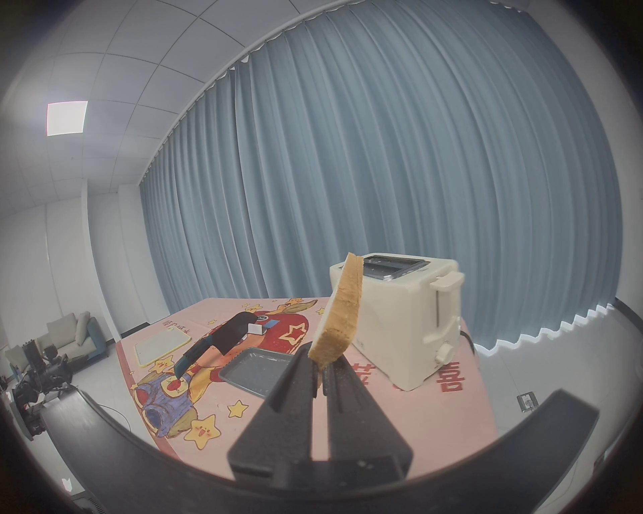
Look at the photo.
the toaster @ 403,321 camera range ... 18.2 centimeters
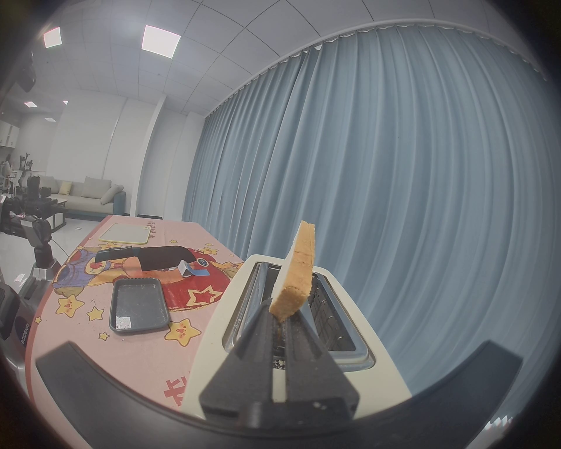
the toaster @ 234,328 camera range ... 8.1 centimeters
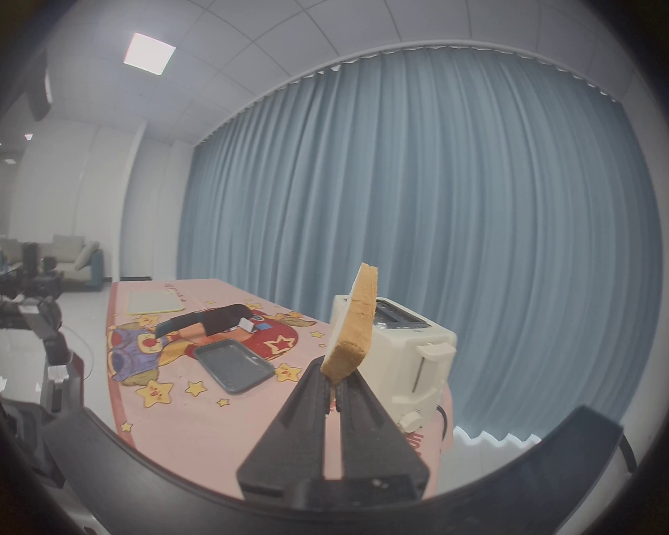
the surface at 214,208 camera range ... 203.4 centimeters
